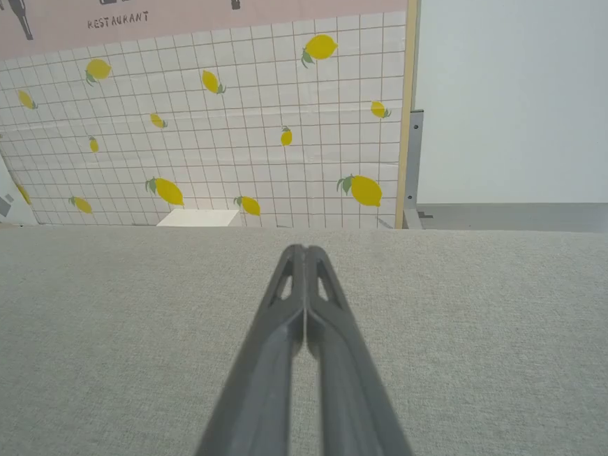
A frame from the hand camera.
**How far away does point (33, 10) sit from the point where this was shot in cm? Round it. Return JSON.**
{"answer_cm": 79}

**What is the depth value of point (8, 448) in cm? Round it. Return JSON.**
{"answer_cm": 21}

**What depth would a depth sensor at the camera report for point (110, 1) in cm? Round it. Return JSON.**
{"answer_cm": 76}

